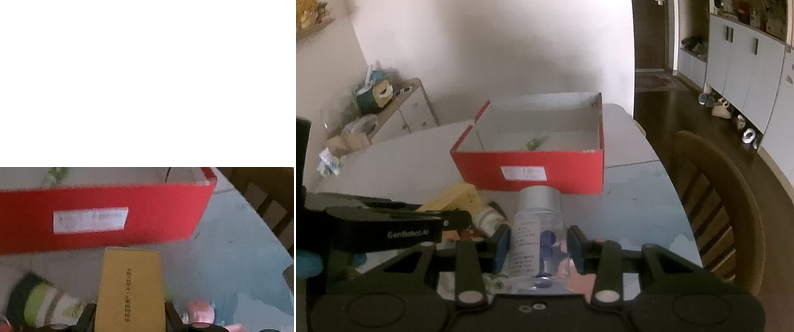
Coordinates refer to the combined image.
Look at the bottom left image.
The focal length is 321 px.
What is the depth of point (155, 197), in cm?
32.4
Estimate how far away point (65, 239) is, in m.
0.347
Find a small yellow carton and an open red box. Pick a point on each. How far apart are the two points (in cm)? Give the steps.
Small yellow carton: pixel (130, 313), depth ≈ 11.7 cm
Open red box: pixel (85, 224), depth ≈ 33.3 cm
Offset in the image plane ≈ 6.0 cm
Depth offset = 33.3 − 11.7 = 21.6 cm
Distance = √(offset in the image plane² + depth offset²) = √(6.0² + 21.6²) = 22.4 cm
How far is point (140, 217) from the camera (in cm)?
34.5
